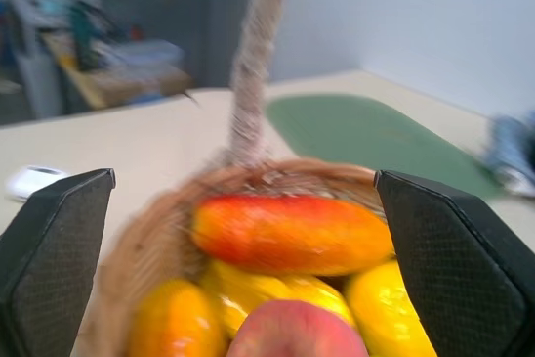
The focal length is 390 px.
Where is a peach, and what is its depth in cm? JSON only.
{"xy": [296, 347], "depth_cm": 15.2}
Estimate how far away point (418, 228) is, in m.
0.082
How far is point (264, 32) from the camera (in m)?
0.188
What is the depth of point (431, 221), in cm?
7.7
